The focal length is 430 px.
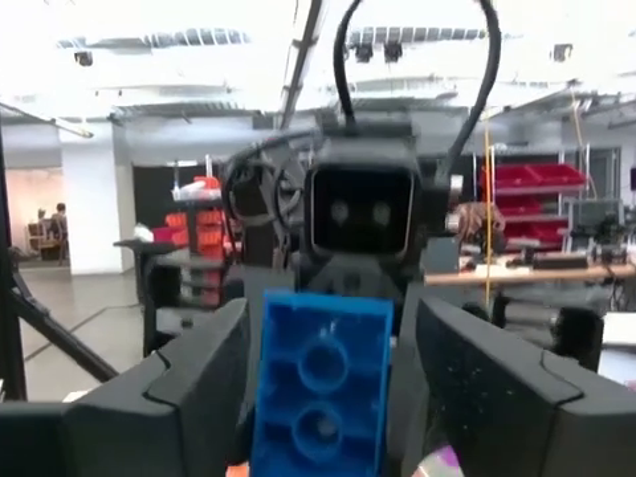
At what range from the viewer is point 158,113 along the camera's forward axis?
503.6 centimetres

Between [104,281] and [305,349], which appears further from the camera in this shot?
[104,281]

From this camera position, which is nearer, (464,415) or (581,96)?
(464,415)

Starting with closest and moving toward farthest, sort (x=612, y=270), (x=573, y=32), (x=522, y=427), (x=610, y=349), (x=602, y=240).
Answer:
(x=522, y=427)
(x=610, y=349)
(x=612, y=270)
(x=602, y=240)
(x=573, y=32)

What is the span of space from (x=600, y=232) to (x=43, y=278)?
222.05 inches

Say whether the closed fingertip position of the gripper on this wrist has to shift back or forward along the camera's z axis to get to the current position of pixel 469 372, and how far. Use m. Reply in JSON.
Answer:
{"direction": "back", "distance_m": 0.028}

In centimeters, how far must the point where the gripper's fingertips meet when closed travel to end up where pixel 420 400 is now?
4.1

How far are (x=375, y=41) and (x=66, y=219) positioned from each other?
4.057 metres

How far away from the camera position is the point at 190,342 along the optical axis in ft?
0.251

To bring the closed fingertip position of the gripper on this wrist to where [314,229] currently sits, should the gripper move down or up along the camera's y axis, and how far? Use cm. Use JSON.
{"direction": "up", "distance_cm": 2.3}

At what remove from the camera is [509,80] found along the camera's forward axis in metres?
5.147

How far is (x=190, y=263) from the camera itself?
194 mm

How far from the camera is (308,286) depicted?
194mm

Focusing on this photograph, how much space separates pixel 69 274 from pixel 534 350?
6007mm

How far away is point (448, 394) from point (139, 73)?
5.085m

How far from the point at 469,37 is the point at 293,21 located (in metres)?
1.737

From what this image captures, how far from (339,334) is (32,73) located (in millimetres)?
5415

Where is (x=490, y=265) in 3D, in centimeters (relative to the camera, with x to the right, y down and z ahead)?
(95.8, 15.2, 245.1)

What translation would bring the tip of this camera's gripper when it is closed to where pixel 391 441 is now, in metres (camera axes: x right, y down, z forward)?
(0.016, 0.034, 0.004)

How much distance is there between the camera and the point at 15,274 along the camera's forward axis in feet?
1.912

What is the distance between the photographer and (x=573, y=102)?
17.237 ft

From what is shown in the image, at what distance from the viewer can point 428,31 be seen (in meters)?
4.124

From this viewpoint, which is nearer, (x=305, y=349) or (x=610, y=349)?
(x=305, y=349)

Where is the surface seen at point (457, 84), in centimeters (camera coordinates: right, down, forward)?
(162.3, -180.7, 512.6)

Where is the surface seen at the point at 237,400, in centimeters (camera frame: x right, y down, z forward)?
(-1.7, 3.4, 8.9)

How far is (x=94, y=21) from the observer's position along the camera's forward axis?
11.894 feet

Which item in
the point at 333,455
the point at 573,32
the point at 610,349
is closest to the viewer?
the point at 333,455
